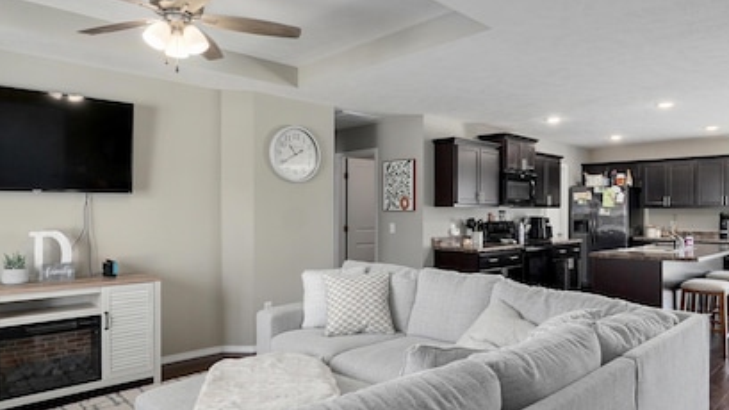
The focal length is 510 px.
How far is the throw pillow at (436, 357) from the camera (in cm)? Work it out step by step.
Edge pixels: (402, 371), (481, 351)
True span ≈ 25.4 cm
Span in pixels = sqrt((481 - 402)^2 + (371 - 351)^2) = 81 px
Depth = focal length * true span / span in pixels = 510 * 25.4 / 81 = 159.9 cm
